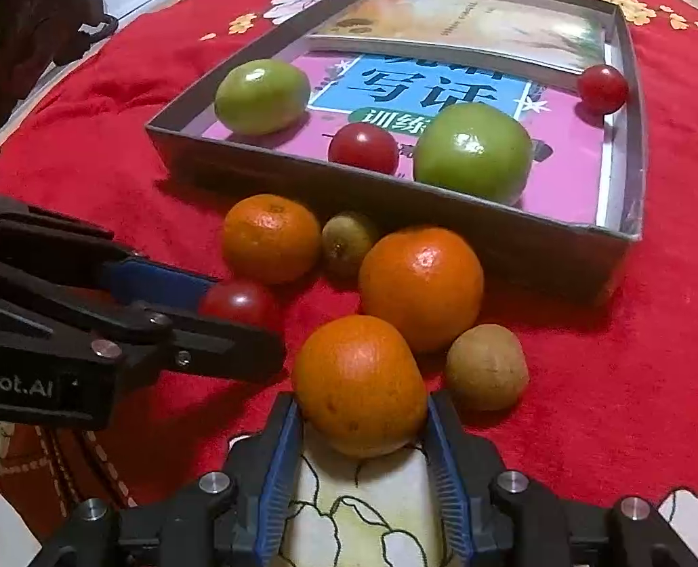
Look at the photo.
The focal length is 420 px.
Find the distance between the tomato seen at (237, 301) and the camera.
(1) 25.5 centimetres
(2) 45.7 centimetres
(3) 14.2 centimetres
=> 3
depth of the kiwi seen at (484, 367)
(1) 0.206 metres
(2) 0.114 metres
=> 2
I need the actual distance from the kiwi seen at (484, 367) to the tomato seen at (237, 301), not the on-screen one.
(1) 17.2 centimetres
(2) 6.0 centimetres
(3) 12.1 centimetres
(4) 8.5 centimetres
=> 4
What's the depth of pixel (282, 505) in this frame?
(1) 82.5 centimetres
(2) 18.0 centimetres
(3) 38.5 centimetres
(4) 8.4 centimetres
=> 4
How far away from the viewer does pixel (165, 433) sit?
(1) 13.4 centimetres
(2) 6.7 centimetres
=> 1
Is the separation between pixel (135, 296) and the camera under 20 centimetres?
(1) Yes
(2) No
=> 1
